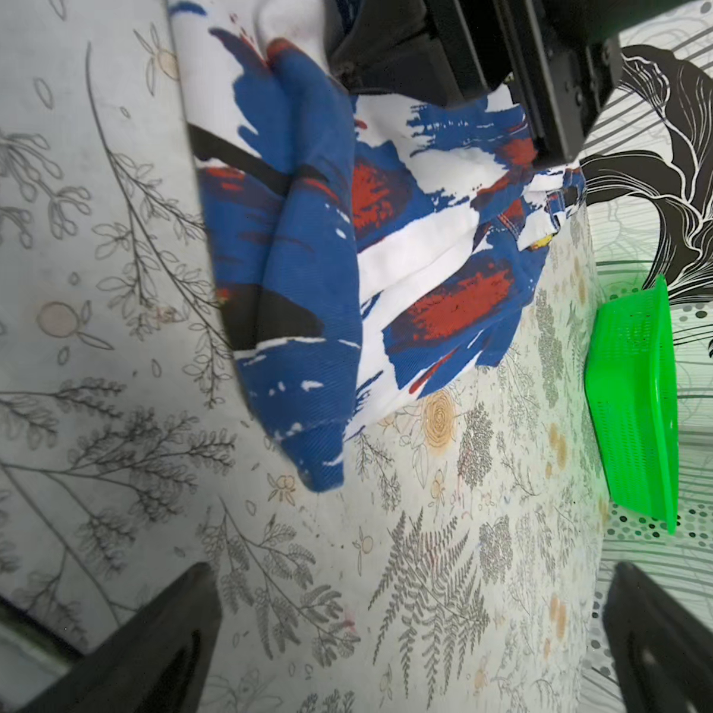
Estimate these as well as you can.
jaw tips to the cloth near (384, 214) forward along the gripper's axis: 141 millimeters
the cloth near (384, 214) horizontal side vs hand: left
